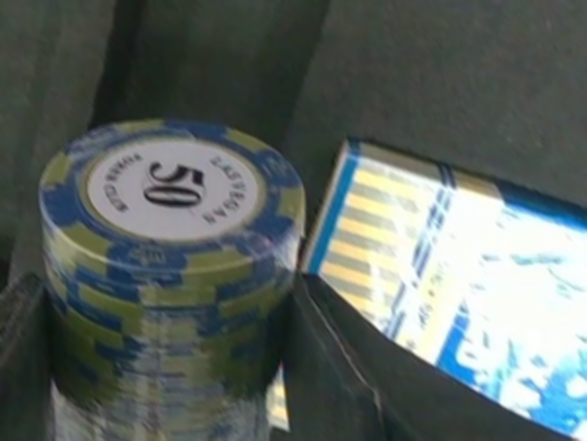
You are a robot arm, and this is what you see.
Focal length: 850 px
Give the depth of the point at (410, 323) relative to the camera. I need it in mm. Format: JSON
{"result_mm": 181}
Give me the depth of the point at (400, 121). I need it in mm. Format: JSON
{"result_mm": 174}
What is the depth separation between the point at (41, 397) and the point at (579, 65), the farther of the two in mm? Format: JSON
{"result_mm": 45}
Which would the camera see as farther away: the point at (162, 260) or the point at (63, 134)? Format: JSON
{"result": "point at (63, 134)"}
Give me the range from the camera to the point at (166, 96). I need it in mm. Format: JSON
{"result_mm": 197}
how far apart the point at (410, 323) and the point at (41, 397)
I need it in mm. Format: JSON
{"result_mm": 84}
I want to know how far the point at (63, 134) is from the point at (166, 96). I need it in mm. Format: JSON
{"result_mm": 26}
